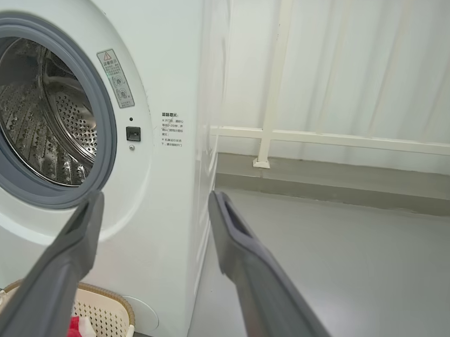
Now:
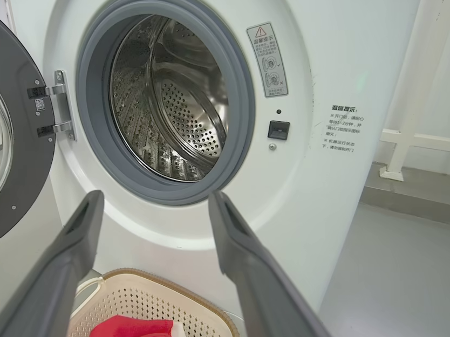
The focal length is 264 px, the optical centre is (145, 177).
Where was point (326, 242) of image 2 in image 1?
[180, 218]
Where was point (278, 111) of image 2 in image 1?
[131, 119]
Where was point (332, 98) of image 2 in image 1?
[161, 107]
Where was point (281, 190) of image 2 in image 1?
[144, 182]
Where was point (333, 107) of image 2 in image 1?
[163, 114]
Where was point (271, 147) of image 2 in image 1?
[131, 148]
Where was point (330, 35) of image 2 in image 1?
[151, 61]
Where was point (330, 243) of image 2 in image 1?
[182, 219]
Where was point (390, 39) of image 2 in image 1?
[188, 63]
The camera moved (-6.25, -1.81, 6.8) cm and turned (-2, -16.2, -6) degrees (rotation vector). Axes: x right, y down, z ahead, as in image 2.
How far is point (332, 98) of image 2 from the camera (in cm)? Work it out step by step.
In image 1: (161, 107)
Lens distortion: too large to triangulate
Depth ≈ 26.7 cm
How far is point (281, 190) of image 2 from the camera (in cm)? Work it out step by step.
In image 1: (144, 182)
Lens distortion: small
With the camera's turn undone = (144, 182) rotated by (2, 16.2, 6) degrees = (220, 177)
Shift in x = 220 − 281 = -61 px
Pixels from centre = 220 − 145 = 75 px
Depth = (focal length × move right − pixels from centre × move ahead) ÷ shift = (264 × (-6.25) − 75 × 6.8) ÷ (-61) = (-1650 − 510) ÷ (-61) = -2160 ÷ (-61) = 35.4 cm
